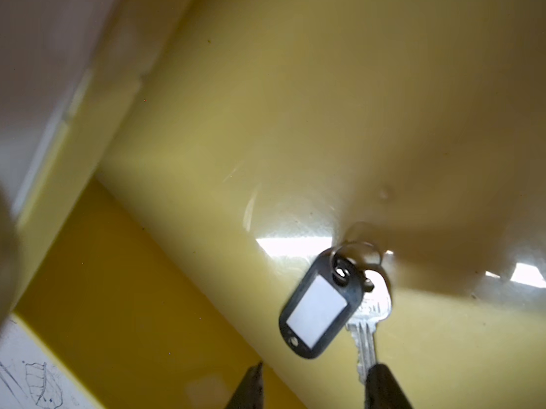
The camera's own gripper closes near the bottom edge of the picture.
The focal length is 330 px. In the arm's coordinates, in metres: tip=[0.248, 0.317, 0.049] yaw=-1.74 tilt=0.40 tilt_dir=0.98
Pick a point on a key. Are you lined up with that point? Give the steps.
Key: pixel (372, 311)
Going straight down, the gripper lands at: (351, 316)
Error right in the image ≈ 0.007 m
Error up in the image ≈ 0.001 m
Image right, in the arm's axes = (cos(yaw), sin(yaw)) = (cos(-1.74), sin(-1.74)) = (-0.168, -0.986)
Image up, in the arm's axes = (-sin(yaw), cos(yaw)) = (0.986, -0.168)
Move = error right × image right + error up × image up = 0.007 × (-0.168, -0.986) + 0.001 × (0.986, -0.168) = (0.000, -0.007) m
New position = tip + move = (0.248, 0.317) + (0.000, -0.007) = (0.248, 0.310) m
Length of the move = √(0.000² + (-0.007)²) = 0.007 m
Lined up (within 0.02 m)? 0.007 < 0.02, so yes
